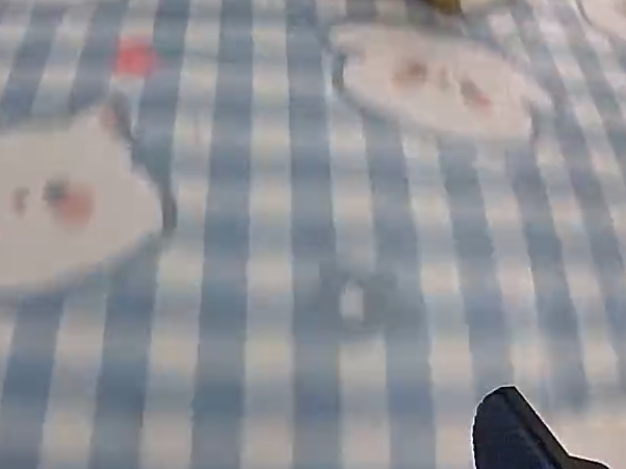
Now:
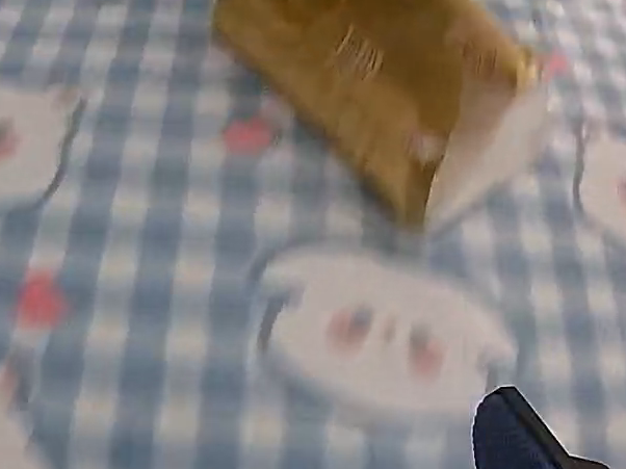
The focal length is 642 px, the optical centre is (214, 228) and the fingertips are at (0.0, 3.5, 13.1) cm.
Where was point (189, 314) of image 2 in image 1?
[270, 63]
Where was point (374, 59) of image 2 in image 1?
out of view
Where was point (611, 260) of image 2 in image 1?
[619, 53]
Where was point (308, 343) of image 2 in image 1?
[376, 84]
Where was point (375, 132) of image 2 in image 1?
out of view
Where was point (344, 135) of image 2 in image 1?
out of view
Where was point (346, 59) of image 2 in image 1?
out of view
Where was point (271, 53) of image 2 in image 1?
out of view
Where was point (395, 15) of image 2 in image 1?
out of view
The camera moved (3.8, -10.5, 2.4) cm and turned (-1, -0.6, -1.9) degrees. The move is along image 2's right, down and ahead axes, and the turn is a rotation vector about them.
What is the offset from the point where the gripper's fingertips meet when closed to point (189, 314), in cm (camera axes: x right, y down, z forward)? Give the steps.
Same point in image 1: (270, 63)
Lens distortion: small
Corrected for the turn = (270, 63) rotated by (1, 0.6, 1.9) degrees = (283, 53)
Parallax in y = 53 - 314 = -261 px
Pixels from centre = 53 - 228 = -175 px
Depth = (focal length * move down - pixels from centre * move ahead) / parallax = (642 * (-10.5) - (-175) * 2.4) / (-261) = (-6741 - (-420)) / (-261) = -6321 / (-261) = 24.2 cm
Right of the camera = (x - centre x) * depth / focal length = (189 - 214) * 24.2 / 642 = -0.9 cm
Down from the camera = (y - centre y) * depth / focal length = (314 - 228) * 24.2 / 642 = 3.2 cm
Offset = (right, down, depth) - fingertips = (-0.9, 3.2, 24.2) - (0.0, 3.5, 13.1) = (-0.9, -0.3, 11.1) cm
If I closed now, would that point be between the fingertips? no
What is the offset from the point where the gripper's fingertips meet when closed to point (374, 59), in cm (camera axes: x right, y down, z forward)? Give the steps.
Same point in image 1: out of view, so can't triangulate
Depth by eye: about 27.0 cm
Right of the camera: about 7.1 cm
Down from the camera: about -7.5 cm
Offset = (right, down, depth) - fingertips = (7.1, -7.5, 27.0) - (0.0, 3.5, 13.1) = (7.1, -11.0, 13.9) cm
If I closed now, would that point be between the fingertips? no
